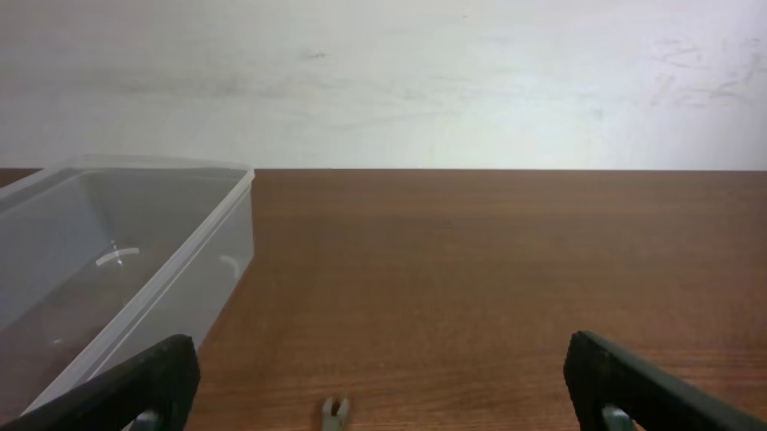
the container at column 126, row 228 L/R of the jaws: left
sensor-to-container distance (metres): 0.42
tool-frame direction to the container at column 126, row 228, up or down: down
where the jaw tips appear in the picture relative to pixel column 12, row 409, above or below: above
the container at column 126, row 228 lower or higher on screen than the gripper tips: higher
